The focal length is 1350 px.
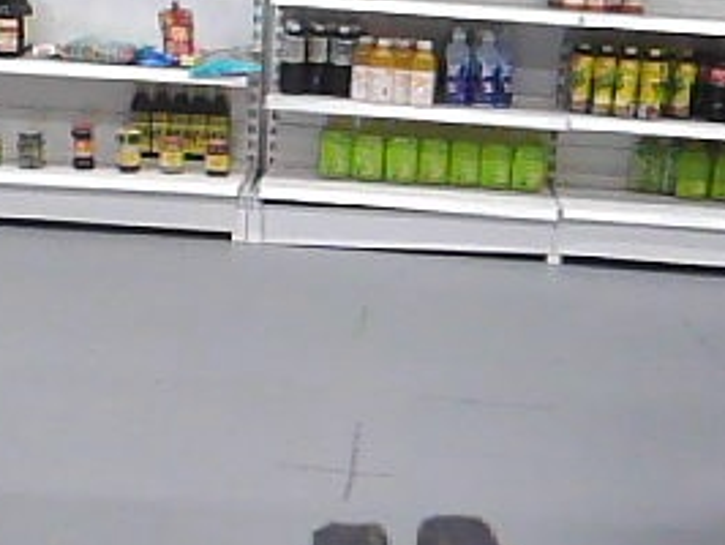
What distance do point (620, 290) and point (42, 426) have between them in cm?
176.4

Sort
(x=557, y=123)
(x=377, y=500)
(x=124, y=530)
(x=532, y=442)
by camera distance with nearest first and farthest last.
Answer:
1. (x=124, y=530)
2. (x=377, y=500)
3. (x=532, y=442)
4. (x=557, y=123)

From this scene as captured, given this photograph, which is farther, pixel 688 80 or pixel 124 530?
pixel 688 80

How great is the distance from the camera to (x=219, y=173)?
13.216 ft

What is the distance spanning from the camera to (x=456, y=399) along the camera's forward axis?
9.417 feet

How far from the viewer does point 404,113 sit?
3912 mm

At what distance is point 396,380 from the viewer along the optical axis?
2956mm

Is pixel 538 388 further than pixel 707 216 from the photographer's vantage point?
No

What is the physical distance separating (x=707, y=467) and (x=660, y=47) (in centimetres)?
181.0

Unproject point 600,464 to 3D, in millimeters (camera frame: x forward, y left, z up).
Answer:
(2574, -455, -369)

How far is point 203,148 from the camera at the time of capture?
4.03 metres

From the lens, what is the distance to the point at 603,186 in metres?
4.21

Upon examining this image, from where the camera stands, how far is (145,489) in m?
2.36

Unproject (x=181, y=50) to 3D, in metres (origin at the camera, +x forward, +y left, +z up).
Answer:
(4.121, 0.554, 0.677)

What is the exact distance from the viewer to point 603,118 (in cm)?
393.8

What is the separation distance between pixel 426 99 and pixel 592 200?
1.974 ft

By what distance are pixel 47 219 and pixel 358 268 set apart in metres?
0.95

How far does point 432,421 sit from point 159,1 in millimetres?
1963

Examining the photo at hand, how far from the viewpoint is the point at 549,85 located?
4168 millimetres

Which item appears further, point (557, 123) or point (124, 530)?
point (557, 123)

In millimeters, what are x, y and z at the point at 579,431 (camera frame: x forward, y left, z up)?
(2731, -439, -325)

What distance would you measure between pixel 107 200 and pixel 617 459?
190.7cm

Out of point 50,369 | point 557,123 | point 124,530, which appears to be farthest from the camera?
point 557,123
